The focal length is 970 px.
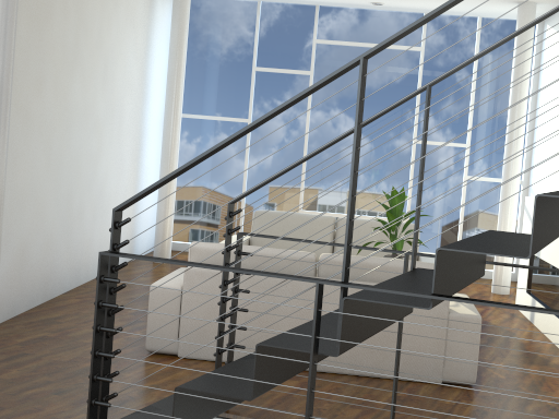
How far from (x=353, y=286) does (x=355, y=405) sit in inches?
64.2

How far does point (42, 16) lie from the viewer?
5.40 metres

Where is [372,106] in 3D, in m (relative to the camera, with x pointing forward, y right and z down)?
(9.02, 0.87, -0.96)

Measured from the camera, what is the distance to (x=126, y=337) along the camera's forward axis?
5.09 metres

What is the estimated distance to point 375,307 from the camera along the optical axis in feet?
9.90

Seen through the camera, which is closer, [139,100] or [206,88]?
[139,100]

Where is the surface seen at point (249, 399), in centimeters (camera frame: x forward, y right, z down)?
(279, -9, 55)

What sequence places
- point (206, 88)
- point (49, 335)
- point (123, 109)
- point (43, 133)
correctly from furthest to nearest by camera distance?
point (206, 88) → point (123, 109) → point (43, 133) → point (49, 335)

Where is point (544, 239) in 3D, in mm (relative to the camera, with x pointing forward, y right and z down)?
(2815, 771, 87)

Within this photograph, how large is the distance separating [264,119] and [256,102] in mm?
6395

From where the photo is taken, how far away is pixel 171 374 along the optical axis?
438 cm

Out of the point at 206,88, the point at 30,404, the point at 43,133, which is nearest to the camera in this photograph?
the point at 30,404

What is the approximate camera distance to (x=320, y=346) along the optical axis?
280cm

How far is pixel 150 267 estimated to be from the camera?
25.7 ft

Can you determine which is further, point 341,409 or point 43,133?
point 43,133

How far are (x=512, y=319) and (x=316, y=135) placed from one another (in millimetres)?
3038

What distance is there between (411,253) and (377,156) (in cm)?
549

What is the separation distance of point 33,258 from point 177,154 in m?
2.71

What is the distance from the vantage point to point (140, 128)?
8.05 metres

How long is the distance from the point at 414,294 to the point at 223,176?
22.0 feet

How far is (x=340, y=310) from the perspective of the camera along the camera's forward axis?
8.81ft

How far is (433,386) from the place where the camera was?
14.9 ft

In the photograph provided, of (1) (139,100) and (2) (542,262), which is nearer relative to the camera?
(2) (542,262)
